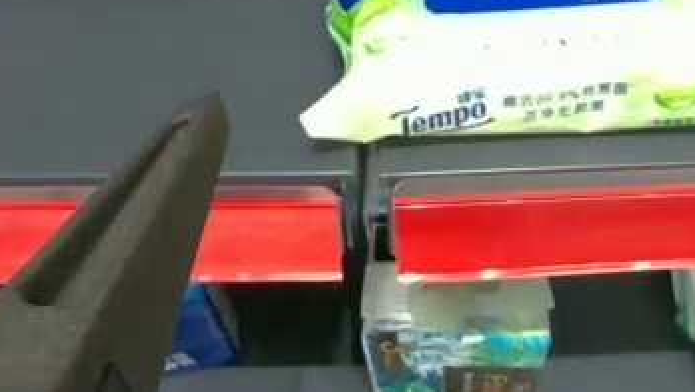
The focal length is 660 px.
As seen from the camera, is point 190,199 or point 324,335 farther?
point 324,335

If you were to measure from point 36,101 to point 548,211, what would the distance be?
0.793ft

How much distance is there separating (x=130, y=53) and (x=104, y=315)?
28.2cm

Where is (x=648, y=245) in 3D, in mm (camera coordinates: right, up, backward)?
(131, -22, -275)

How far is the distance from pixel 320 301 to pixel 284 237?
16.93 inches

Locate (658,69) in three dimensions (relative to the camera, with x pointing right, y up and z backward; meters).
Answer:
(0.124, 0.050, -0.247)

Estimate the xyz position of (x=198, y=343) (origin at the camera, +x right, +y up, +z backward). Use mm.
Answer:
(-132, -133, -639)

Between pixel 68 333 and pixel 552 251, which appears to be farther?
pixel 552 251

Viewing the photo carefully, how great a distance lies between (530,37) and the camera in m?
0.252

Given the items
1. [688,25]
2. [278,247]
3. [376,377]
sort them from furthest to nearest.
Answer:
[376,377] → [278,247] → [688,25]

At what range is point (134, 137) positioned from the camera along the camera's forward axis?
306 mm

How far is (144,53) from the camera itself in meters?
0.340

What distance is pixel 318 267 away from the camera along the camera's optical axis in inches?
11.49

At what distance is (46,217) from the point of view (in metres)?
0.294

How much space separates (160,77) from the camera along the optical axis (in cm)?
32.8

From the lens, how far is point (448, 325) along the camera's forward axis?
462 millimetres

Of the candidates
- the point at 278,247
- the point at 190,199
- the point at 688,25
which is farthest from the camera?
the point at 278,247

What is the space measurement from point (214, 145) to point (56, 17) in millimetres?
287

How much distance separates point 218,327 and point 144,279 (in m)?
0.551

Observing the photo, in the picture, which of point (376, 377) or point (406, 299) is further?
point (376, 377)

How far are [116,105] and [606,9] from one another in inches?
8.82

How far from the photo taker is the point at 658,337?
65.0cm

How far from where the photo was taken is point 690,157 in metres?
0.269
